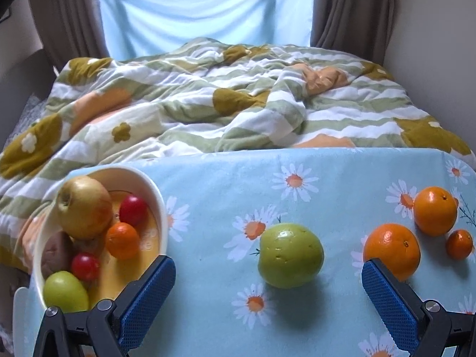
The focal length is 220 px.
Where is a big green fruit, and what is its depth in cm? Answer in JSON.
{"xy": [290, 251], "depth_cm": 15.7}
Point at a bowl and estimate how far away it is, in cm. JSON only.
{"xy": [117, 178], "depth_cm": 22.0}
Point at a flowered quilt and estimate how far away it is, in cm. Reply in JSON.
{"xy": [209, 96], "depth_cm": 59.5}
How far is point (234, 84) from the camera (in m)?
0.738
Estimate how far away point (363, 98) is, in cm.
71.2
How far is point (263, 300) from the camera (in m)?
0.181
